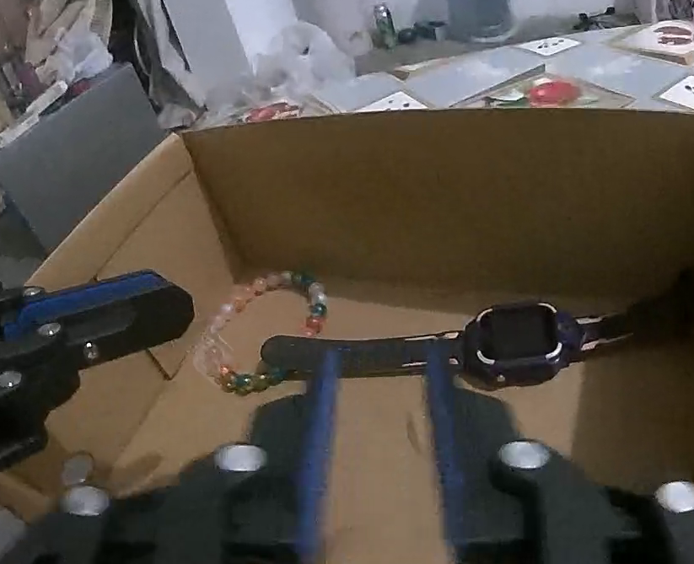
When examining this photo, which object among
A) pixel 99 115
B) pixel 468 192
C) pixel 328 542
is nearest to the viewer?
pixel 328 542

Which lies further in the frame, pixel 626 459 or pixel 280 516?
pixel 626 459

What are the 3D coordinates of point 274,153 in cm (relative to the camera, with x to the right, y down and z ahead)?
(-4.0, -7.0, 27.8)

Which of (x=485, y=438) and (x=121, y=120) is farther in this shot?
(x=121, y=120)

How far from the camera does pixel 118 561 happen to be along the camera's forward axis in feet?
0.218

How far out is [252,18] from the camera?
175.5 centimetres

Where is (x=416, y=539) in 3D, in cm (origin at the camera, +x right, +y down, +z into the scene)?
(2.7, 10.9, 19.8)

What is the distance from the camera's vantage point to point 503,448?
3.19 inches

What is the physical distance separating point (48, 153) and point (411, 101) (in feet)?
4.262

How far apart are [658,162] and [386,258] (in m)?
0.159

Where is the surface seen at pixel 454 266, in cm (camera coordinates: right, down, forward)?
(5.9, -0.8, 28.0)

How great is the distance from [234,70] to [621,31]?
161.1 centimetres

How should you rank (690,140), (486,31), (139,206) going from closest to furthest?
1. (690,140)
2. (139,206)
3. (486,31)

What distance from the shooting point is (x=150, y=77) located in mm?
1850

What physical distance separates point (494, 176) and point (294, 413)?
0.546ft

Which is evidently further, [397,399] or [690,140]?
[397,399]

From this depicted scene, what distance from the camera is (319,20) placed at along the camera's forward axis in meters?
1.924

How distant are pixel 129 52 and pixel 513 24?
1533 millimetres

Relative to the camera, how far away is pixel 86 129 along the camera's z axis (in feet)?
4.578

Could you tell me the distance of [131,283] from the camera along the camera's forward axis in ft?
0.535

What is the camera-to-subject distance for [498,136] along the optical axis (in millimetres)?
214

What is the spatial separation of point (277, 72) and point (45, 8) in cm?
103.1

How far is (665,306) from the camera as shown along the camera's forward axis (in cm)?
21.6
